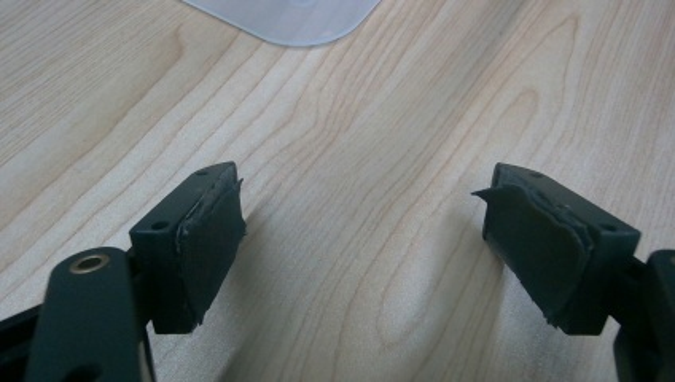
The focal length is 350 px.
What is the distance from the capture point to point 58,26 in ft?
0.46

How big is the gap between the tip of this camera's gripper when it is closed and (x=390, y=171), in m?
0.01

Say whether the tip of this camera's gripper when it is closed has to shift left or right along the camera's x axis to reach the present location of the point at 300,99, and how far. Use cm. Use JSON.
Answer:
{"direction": "left", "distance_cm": 2.3}

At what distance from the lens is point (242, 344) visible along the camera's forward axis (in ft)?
0.30

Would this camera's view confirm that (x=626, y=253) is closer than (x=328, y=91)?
Yes

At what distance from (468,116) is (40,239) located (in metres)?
0.14

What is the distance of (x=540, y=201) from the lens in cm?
7.3

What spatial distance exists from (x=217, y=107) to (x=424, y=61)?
3.14 inches

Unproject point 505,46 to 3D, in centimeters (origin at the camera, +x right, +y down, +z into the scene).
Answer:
(6.7, -5.8, 13.7)

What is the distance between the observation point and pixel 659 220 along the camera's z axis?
10.6cm

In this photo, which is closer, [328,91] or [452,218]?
[452,218]

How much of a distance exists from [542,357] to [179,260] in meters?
0.09

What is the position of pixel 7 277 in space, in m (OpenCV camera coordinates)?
(-0.094, 0.025, 0.098)

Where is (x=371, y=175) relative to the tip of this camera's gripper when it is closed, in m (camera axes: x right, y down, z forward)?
(0.001, -0.007, 0.000)

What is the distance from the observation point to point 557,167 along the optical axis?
114mm

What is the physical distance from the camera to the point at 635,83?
0.424 ft

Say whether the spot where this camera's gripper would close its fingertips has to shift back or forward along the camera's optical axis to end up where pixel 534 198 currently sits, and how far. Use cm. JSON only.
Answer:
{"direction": "back", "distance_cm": 3.7}

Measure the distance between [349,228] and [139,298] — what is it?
0.193 feet

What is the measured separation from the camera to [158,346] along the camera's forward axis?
0.295 feet

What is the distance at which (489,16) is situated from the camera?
0.14 metres

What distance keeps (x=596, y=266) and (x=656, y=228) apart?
66 millimetres

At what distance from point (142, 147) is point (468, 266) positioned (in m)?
0.11

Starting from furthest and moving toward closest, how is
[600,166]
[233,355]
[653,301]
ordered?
1. [600,166]
2. [233,355]
3. [653,301]

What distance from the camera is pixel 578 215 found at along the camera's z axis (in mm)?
66

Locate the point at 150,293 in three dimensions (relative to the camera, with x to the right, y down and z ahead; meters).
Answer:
(-0.035, 0.019, 0.064)

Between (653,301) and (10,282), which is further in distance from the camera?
(10,282)

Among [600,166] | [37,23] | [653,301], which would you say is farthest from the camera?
[37,23]
